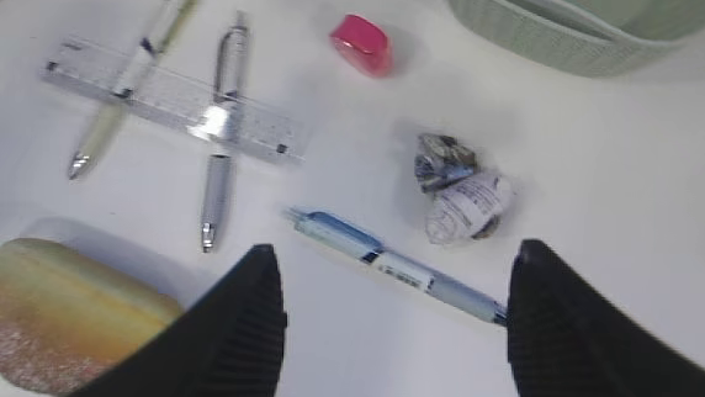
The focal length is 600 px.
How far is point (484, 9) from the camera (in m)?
0.33
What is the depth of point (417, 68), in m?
0.38
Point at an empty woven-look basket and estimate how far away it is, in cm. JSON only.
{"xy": [555, 20], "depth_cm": 30.6}
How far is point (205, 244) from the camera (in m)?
0.34
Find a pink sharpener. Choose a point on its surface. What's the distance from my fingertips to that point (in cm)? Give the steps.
Where the fingertips would meet: pixel (391, 259), depth ≈ 12.1 cm
Pink sharpener: pixel (360, 45), depth ≈ 34.7 cm
Forward = object depth - fingertip depth = 34.7 - 12.1 = 22.6 cm
Right of the fingertips ≈ -2.0 cm
Down from the fingertips ≈ -7.6 cm
Total distance = √(forward² + right² + down²) = √(22.6² + (-2.0)² + (-7.6)²) = 23.9 cm
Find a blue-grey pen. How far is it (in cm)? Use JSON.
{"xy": [395, 266], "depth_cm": 33.9}
